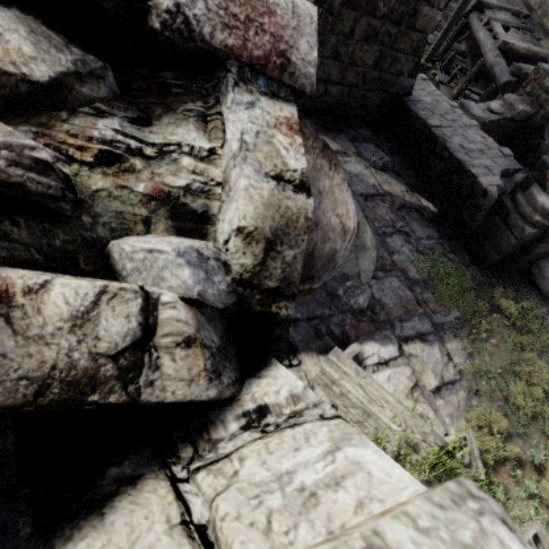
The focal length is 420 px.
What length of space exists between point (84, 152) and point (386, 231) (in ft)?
25.9

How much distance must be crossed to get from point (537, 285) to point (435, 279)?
10.8ft

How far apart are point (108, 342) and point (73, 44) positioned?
813 millimetres

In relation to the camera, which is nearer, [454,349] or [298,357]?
[298,357]

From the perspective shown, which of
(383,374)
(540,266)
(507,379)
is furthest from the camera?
(540,266)

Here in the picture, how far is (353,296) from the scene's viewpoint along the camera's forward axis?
22.8 ft

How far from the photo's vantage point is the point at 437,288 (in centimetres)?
798

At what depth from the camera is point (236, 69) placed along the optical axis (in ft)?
4.49

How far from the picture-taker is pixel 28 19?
115cm

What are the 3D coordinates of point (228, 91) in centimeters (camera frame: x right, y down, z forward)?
(-14, -55, 136)

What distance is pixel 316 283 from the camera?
1462 mm

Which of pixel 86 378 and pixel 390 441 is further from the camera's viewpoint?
pixel 390 441

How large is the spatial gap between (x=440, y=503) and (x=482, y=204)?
872 cm

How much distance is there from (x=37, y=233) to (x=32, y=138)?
0.76 ft

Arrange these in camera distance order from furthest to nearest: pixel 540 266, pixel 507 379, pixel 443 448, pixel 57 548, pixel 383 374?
pixel 540 266 → pixel 507 379 → pixel 383 374 → pixel 443 448 → pixel 57 548

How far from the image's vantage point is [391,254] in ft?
26.5

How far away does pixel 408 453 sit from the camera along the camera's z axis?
17.0ft

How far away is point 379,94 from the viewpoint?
1056 cm

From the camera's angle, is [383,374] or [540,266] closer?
[383,374]

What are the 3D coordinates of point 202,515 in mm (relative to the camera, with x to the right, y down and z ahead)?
(-157, 525, 868)

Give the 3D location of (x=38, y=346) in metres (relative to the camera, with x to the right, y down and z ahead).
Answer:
(-0.48, 0.15, 0.87)

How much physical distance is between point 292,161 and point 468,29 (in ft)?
97.1

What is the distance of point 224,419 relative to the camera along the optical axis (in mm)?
1117
